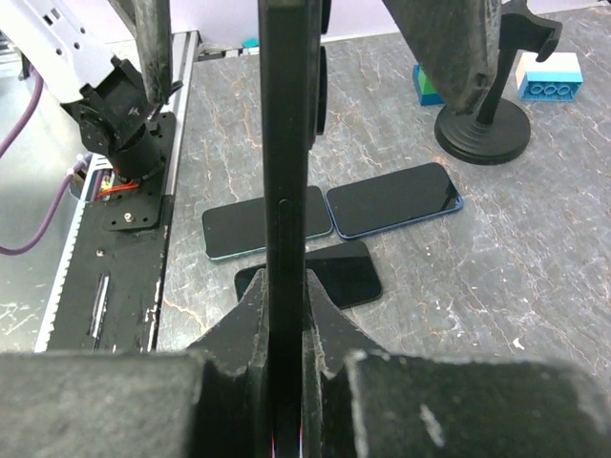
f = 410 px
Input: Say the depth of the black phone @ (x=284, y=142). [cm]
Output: Approximately 6.9 cm.
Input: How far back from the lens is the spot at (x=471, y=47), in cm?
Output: I'd say 10.8 cm.
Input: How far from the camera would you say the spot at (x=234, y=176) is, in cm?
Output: It's 52.8 cm away.
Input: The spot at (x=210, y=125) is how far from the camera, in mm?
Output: Looks like 583 mm.
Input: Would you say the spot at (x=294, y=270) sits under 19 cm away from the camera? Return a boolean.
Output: true
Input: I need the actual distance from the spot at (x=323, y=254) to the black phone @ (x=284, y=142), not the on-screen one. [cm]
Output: My estimate is 38.4 cm.
